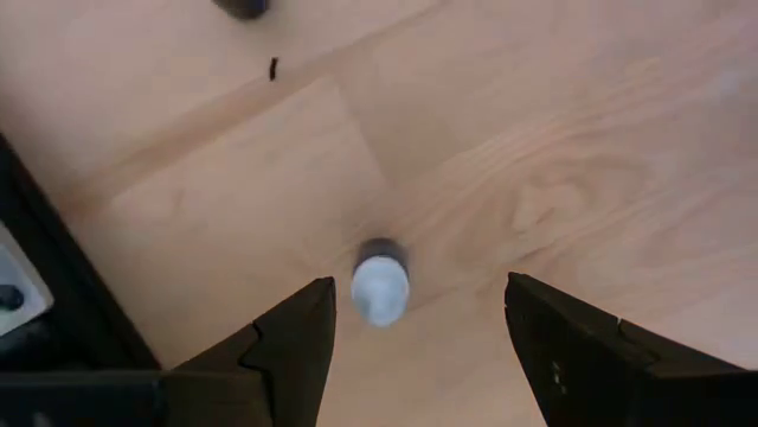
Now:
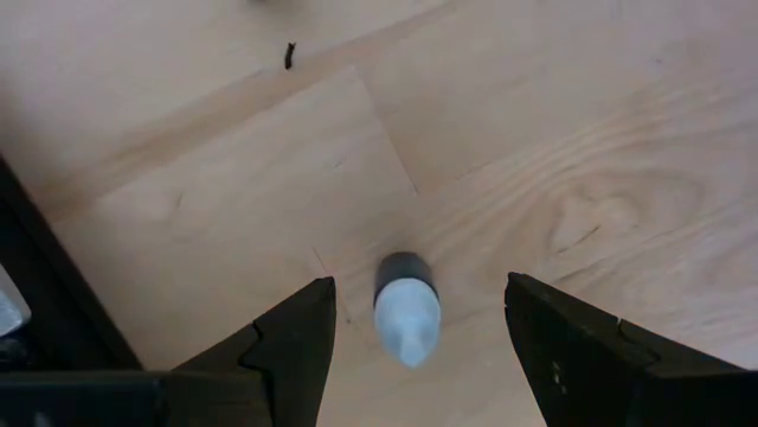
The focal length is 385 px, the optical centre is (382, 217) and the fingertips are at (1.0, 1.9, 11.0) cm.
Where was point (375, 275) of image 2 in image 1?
[354, 259]
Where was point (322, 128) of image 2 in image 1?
[304, 132]
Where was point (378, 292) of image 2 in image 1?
[355, 270]
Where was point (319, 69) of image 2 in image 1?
[300, 79]
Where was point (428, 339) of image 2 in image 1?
[395, 306]
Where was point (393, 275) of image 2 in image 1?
[369, 256]
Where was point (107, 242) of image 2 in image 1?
[117, 240]
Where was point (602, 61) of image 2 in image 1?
[549, 61]
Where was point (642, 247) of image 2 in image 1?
[592, 226]
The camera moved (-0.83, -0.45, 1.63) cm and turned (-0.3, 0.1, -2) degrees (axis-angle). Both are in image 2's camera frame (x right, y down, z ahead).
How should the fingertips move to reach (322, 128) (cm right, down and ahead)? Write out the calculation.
In image 1: (304, 132)
Lens distortion: small
Without the rotation = (304, 132) rotated by (0.3, -0.1, 2) degrees = (306, 127)
Disparity in x = 306 − 322 = -16 px
Pixels from centre = 306 − 382 = -76 px
Depth = (focal length × move right − pixels from centre × move ahead) ÷ disparity = (385 × (-0.83) − (-76) × 1.63) ÷ (-16) = (-319.55 − (-123.88)) ÷ (-16) = -195.67 ÷ (-16) = 12.2 cm
Right of the camera = (x − centre x) × depth ÷ focal length = (322 − 382) × 12.2 ÷ 385 = -1.9 cm
Down from the camera = (y − centre y) × depth ÷ focal length = (128 − 217) × 12.2 ÷ 385 = -2.8 cm
From the fingertips = (right, down, depth) − fingertips = (-1.9, -2.8, 12.2) − (1.0, 1.9, 11.0) = (-2.9, -4.7, 1.2) cm
Would closing now pinch that exact spot? no
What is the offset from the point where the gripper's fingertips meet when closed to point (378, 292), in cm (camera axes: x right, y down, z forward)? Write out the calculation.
In image 1: (355, 270)
Lens distortion: small
Without the rotation = (355, 270) rotated by (0.3, -0.1, 2) degrees = (353, 267)
Disparity in x = 353 − 378 = -25 px
Pixels from centre = 353 − 382 = -29 px
Depth = (focal length × move right − pixels from centre × move ahead) ÷ disparity = (385 × (-0.83) − (-29) × 1.63) ÷ (-25) = (-319.55 − (-47.27)) ÷ (-25) = -272.28 ÷ (-25) = 10.9 cm
Right of the camera = (x − centre x) × depth ÷ focal length = (378 − 382) × 10.9 ÷ 385 = -0.1 cm
Down from the camera = (y − centre y) × depth ÷ focal length = (292 − 217) × 10.9 ÷ 385 = 2.1 cm
From the fingertips = (right, down, depth) − fingertips = (-0.1, 2.1, 10.9) − (1.0, 1.9, 11.0) = (-1.1, 0.2, -0.1) cm
Would closing now pinch that exact spot? yes
